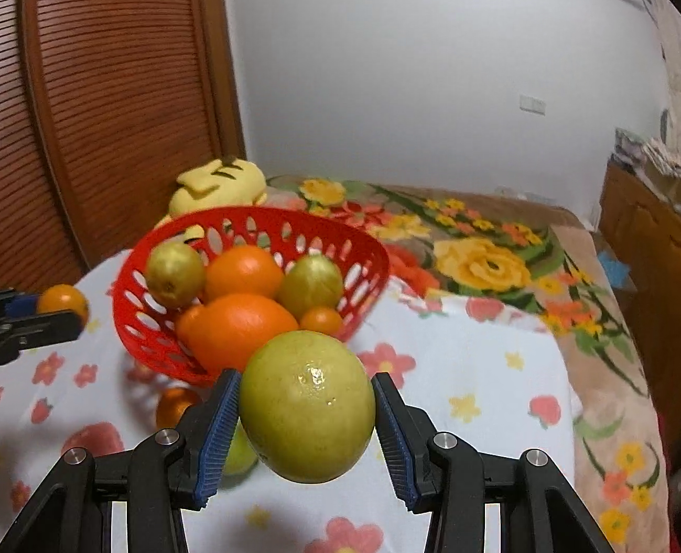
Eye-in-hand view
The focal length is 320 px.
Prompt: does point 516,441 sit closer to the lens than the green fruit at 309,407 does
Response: Nope.

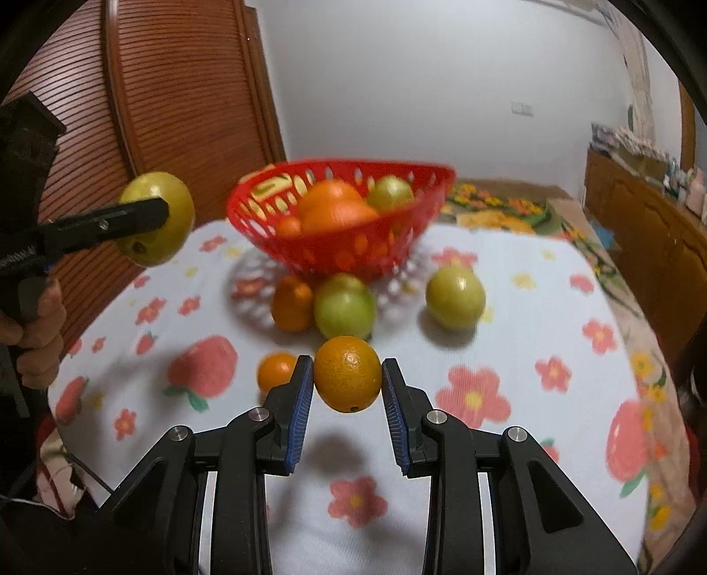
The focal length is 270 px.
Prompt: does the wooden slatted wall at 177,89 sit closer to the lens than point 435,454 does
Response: Nope.

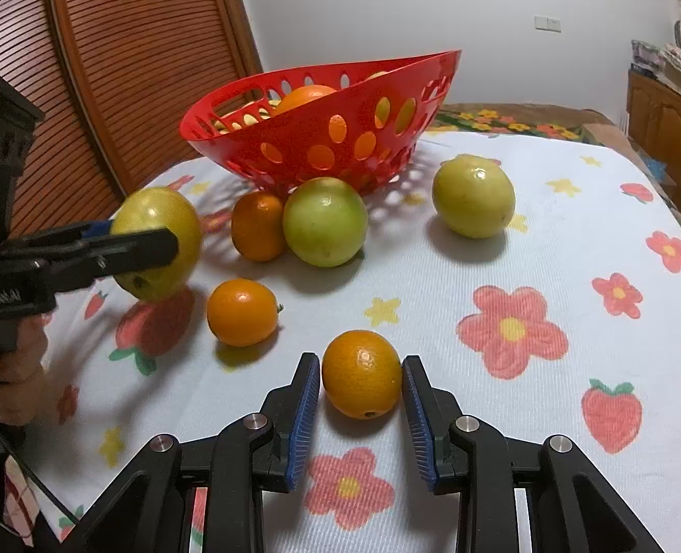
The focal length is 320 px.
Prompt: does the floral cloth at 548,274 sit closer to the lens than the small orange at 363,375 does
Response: Nope.

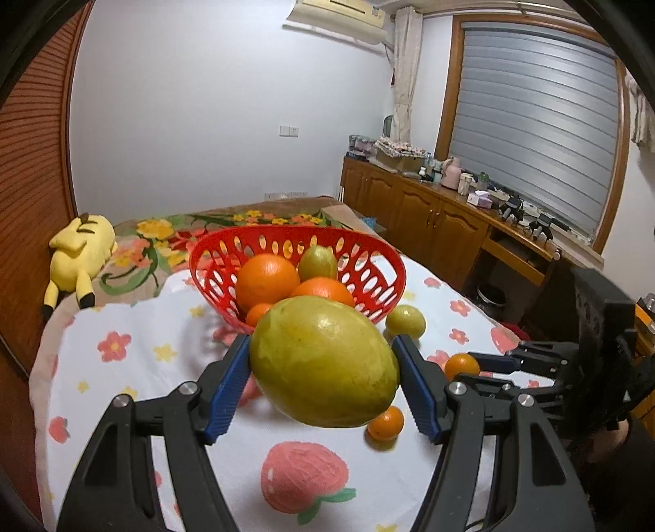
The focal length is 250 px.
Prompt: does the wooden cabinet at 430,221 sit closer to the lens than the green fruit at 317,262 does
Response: Nope.

